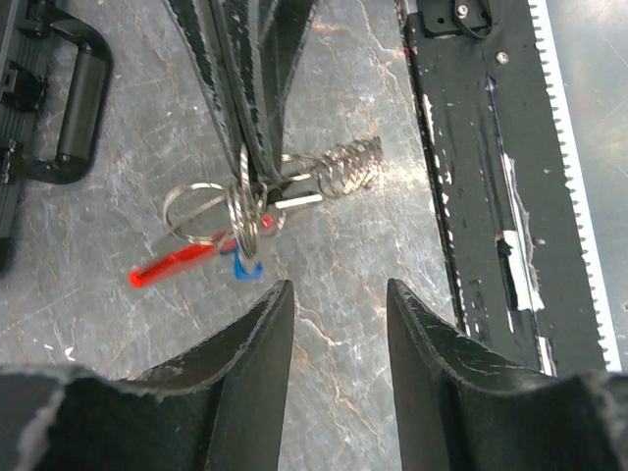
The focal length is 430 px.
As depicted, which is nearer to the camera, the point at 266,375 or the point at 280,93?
the point at 266,375

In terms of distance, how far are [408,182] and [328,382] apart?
18.6cm

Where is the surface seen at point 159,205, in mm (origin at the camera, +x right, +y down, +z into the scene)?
(-134, -26, 379)

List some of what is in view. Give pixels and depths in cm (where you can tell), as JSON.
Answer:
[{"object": "coiled chain", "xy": [350, 167]}, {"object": "blue tag", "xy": [244, 267]}, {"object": "red fob", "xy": [173, 267], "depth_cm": 37.3}, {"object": "small silver key", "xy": [299, 203]}]

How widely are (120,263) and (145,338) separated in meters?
0.07

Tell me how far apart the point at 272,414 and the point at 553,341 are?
33.0 cm

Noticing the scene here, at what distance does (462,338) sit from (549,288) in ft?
1.02

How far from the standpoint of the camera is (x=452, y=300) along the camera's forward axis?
36.1cm

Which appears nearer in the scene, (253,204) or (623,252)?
(253,204)

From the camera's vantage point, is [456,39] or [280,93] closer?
[280,93]

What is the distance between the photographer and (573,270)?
1.157ft

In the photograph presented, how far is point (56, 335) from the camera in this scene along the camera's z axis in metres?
0.38

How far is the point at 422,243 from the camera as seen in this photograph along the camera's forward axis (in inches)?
14.36

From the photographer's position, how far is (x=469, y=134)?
369 millimetres

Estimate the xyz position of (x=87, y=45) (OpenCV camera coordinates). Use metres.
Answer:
(-0.189, -0.159, 0.367)

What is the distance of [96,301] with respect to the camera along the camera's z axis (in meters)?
0.38

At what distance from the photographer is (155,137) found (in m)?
0.38

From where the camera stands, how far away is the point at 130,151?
0.38 m
